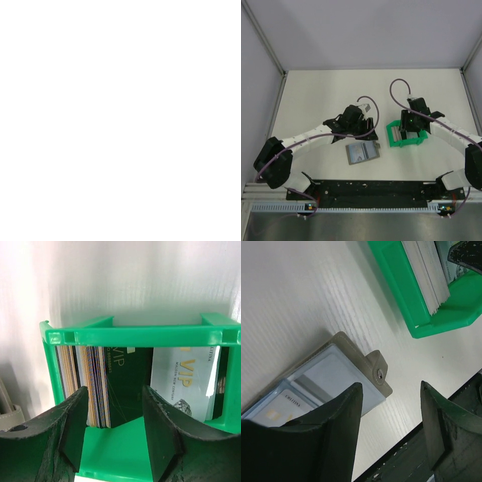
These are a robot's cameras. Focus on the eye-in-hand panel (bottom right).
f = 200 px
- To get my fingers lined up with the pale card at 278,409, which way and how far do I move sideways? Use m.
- 0.107 m left
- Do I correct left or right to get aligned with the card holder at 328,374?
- Left
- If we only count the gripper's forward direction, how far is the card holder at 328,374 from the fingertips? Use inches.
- Approx. 1.4 in
